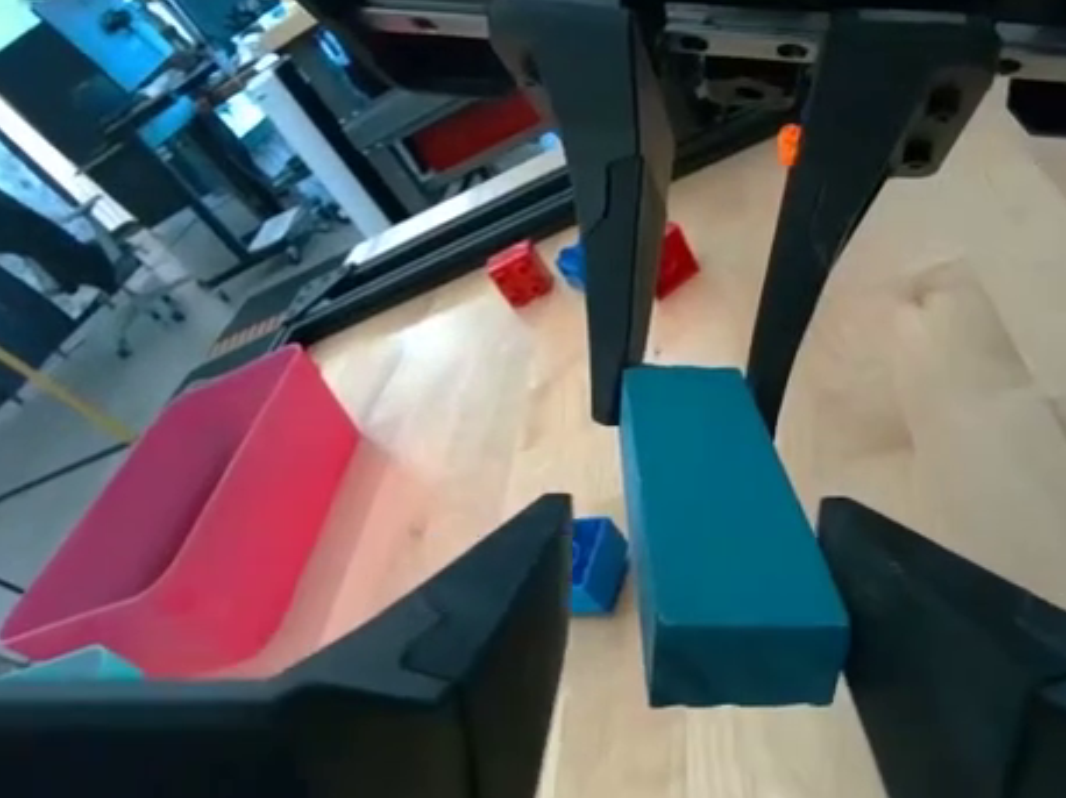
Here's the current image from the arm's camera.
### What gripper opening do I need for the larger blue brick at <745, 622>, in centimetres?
I'd put it at 2.4 centimetres.

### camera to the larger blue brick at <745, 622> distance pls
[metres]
The camera is 0.087 metres from the larger blue brick at <745, 622>.

